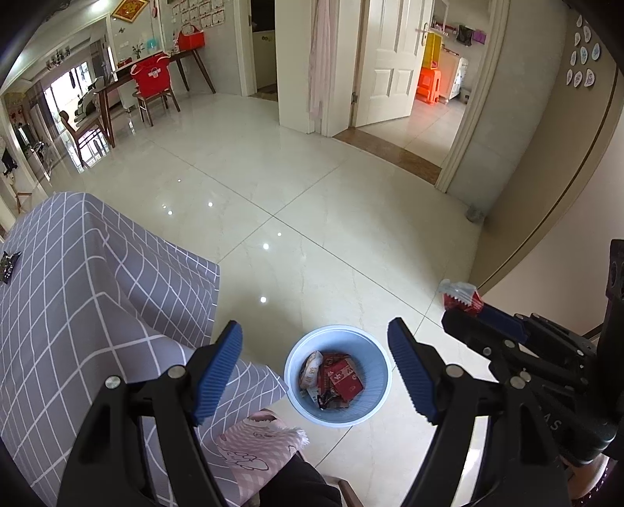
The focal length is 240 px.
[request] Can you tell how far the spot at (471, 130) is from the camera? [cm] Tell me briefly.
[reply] The estimated depth of the spot at (471, 130) from the camera is 87.5 cm.
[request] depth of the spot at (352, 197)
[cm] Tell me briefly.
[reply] The spot at (352, 197) sits 117.8 cm from the camera.
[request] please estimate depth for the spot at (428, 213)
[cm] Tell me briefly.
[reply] From where the picture was taken, the spot at (428, 213) is about 114.0 cm away.
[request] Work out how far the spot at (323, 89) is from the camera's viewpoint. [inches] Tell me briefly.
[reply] In this image, the depth of the spot at (323, 89) is roughly 48.3 in.
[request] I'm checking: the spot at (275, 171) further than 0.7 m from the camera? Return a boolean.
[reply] True
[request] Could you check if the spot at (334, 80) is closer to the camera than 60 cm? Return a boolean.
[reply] False
